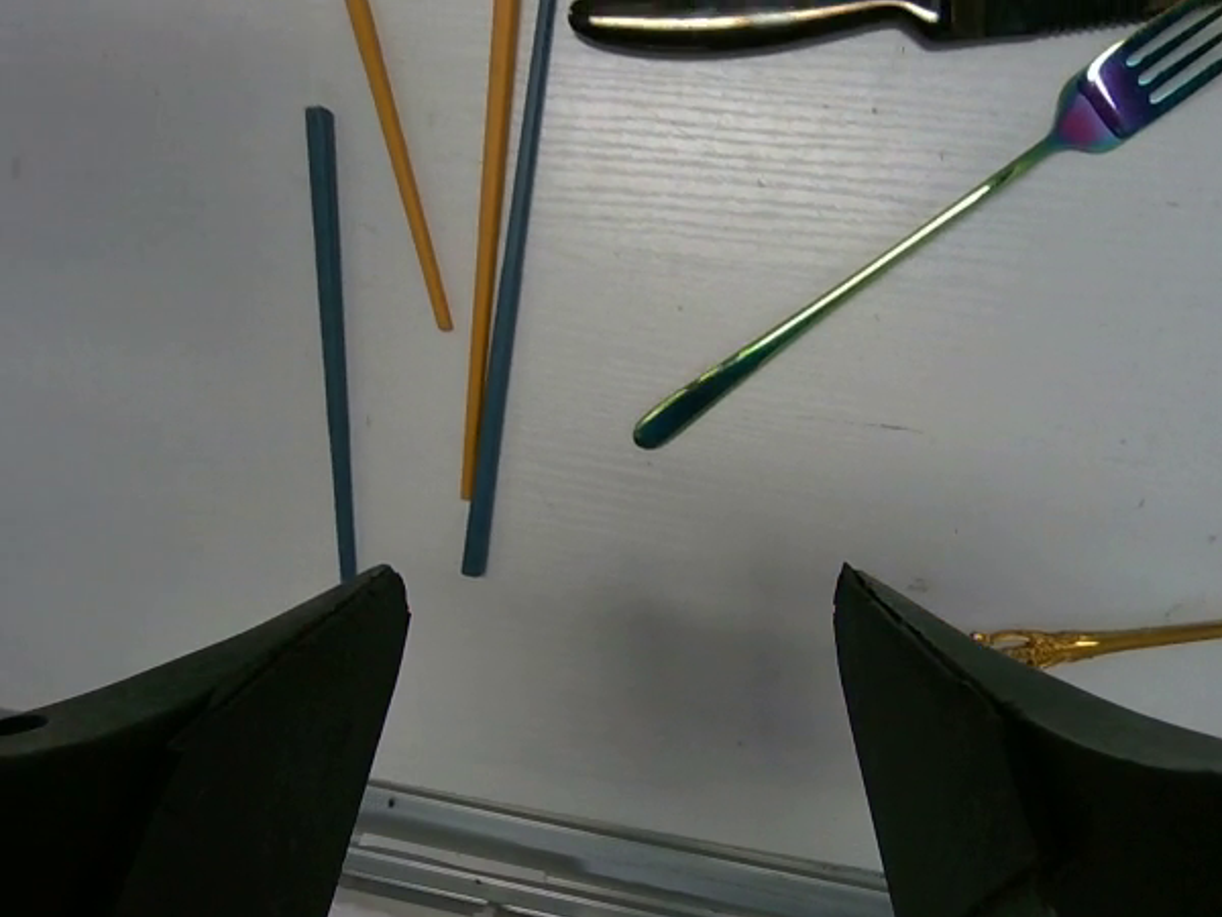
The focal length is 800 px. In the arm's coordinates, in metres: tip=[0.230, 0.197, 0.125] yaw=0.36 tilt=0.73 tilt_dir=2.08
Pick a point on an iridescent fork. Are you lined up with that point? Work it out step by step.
Iridescent fork: pixel (1184, 49)
Where the gripper would land if lowered straight down: (681, 490)
Error right in the picture ≈ 0.138 m
Error up in the picture ≈ 0.128 m
Picture right, in the arm's axes = (cos(yaw), sin(yaw)) = (cos(0.36), sin(0.36)) = (0.936, 0.352)
Picture up, in the arm's axes = (-sin(yaw), cos(yaw)) = (-0.352, 0.936)
Move = error right × picture right + error up × picture up = 0.138 × (0.936, 0.352) + 0.128 × (-0.352, 0.936) = (0.084, 0.168) m
Target = tip + move = (0.230, 0.197) + (0.084, 0.168) = (0.314, 0.365) m
Length of the move = √(0.084² + 0.168²) = 0.188 m
Lined up (within 0.02 m)? 0.188 ≥ 0.02, so no
